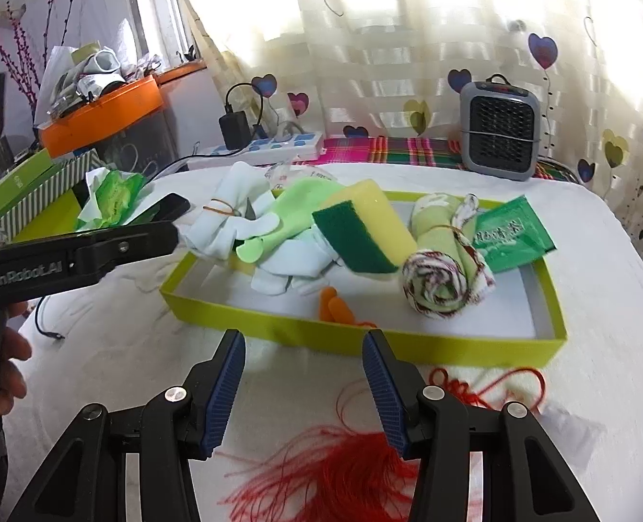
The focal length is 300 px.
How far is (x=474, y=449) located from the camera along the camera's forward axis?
0.207 feet

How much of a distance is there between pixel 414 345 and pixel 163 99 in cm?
70.4

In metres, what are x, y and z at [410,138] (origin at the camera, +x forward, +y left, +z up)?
(0.492, -0.166, 0.224)

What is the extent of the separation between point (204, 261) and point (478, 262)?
0.217 metres

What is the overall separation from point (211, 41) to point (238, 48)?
0.072 metres

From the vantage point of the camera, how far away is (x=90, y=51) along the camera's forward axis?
334 millimetres

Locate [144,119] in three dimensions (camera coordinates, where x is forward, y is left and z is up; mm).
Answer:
(491, 370, 304)

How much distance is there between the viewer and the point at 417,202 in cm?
24.3

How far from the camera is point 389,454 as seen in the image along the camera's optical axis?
0.126 m

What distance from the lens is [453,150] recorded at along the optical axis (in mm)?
446

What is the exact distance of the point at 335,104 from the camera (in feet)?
1.571

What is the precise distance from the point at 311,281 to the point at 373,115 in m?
0.395

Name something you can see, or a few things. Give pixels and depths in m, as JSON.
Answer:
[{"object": "red tassel knot", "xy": [342, 487], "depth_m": 0.117}, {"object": "green packet", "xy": [512, 236], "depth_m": 0.201}, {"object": "yellow-green tray", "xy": [471, 351], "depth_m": 0.145}, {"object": "yellow-green sponge", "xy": [366, 229], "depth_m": 0.166}, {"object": "small grey heater", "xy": [500, 133], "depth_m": 0.314}, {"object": "rolled patterned towel", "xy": [440, 272], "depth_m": 0.170}]

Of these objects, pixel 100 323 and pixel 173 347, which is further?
pixel 100 323

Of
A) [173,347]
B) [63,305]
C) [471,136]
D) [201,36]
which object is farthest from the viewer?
[201,36]

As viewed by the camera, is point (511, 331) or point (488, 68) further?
point (488, 68)

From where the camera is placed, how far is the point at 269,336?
0.612 ft

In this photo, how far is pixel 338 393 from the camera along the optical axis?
16.3 cm
